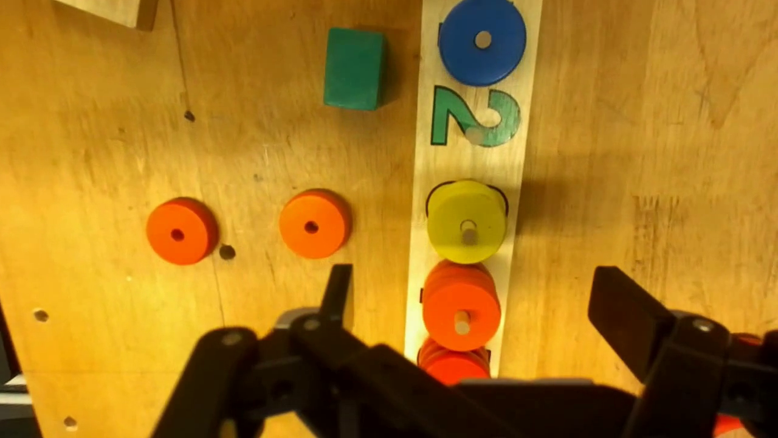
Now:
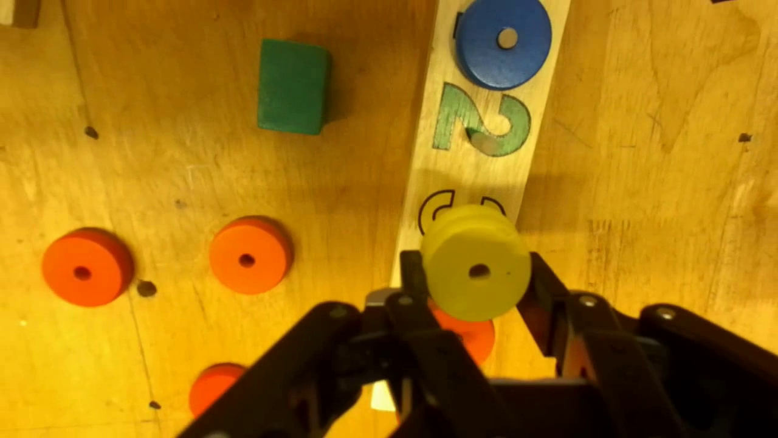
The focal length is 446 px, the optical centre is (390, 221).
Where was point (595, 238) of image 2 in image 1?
[642, 215]
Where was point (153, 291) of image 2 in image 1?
[232, 254]
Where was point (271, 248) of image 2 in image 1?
[332, 217]
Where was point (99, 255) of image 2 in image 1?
[191, 220]
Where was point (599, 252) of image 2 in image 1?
[647, 229]
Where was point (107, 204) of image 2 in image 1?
[199, 177]
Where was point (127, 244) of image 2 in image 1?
[213, 212]
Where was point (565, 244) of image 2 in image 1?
[611, 221]
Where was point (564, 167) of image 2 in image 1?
[609, 144]
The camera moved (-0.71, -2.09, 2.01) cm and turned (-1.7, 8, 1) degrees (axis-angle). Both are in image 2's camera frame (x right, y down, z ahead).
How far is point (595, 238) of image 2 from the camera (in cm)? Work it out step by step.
In image 1: (642, 215)
Lens distortion: small
Corrected for the turn = (642, 215) rotated by (1.7, -8, -1) degrees = (565, 199)
Disparity in y = 199 - 238 = -39 px
Pixels from centre = 199 - 221 = -22 px
Depth = (focal length × move down - pixels from centre × move ahead) / disparity = (446 × (-2.09) - (-22) × 2.01) / (-39) = (-932.14 - (-44.22)) / (-39) = -887.92 / (-39) = 22.8 cm
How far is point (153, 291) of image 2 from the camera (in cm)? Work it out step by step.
In image 1: (232, 254)
Lens distortion: small
Corrected for the turn = (232, 254) rotated by (1.7, -8, -1) degrees = (159, 246)
Disparity in y = 246 - 291 = -45 px
Pixels from centre = 246 - 221 = 25 px
Depth = (focal length × move down - pixels from centre × move ahead) / disparity = (446 × (-2.09) - 25 × 2.01) / (-45) = (-932.14 - 50.25) / (-45) = -982.39 / (-45) = 21.8 cm
